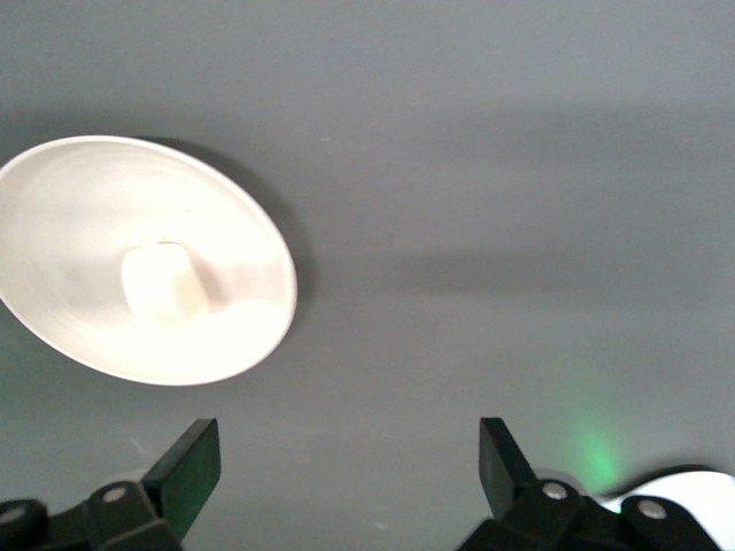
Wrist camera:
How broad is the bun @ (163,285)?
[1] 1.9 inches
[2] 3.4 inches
1

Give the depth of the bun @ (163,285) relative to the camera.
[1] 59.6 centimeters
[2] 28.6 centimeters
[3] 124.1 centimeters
2

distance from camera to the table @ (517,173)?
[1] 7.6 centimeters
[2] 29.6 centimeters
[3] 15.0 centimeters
2

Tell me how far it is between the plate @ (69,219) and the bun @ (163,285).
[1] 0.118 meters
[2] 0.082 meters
2

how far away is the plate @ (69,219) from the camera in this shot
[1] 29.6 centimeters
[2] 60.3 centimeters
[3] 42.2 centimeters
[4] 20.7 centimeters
1

